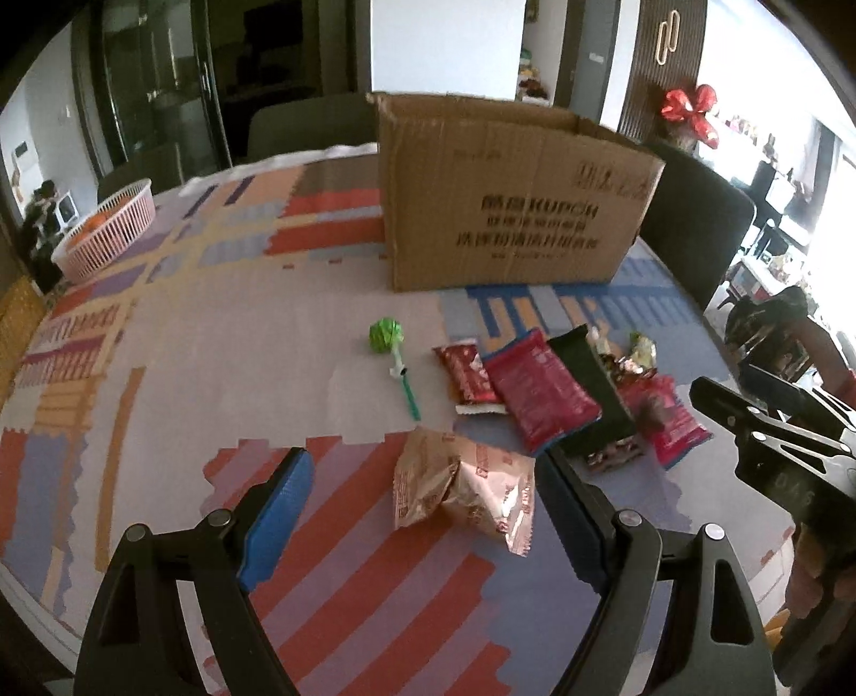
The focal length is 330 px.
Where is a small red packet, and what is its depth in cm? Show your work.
Location: (468, 376)
Edges: (456, 342), (482, 413)
Apparent span = sqrt((482 - 456)**2 + (413 - 342)**2) = 76 px
Real span ~ 5.2 cm
Depth = focal length * real span / apparent span = 330 * 5.2 / 76 = 22.6 cm
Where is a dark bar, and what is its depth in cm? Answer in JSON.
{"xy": [589, 376], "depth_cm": 20.6}
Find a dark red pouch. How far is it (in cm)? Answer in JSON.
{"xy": [541, 390], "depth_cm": 20.1}
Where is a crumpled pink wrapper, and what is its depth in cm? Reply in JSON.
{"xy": [466, 489], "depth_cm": 15.1}
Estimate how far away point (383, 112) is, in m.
0.178
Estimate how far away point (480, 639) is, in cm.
13.1
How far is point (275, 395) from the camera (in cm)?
22.0
